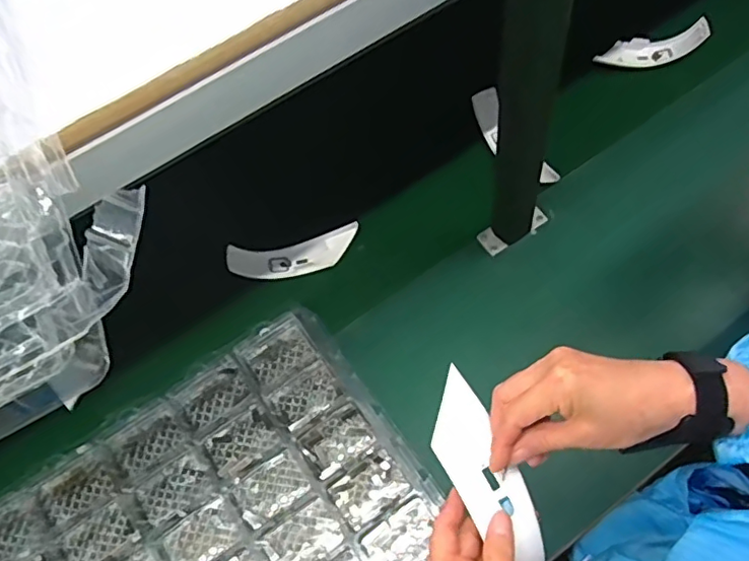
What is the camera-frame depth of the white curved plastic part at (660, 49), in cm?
93.2
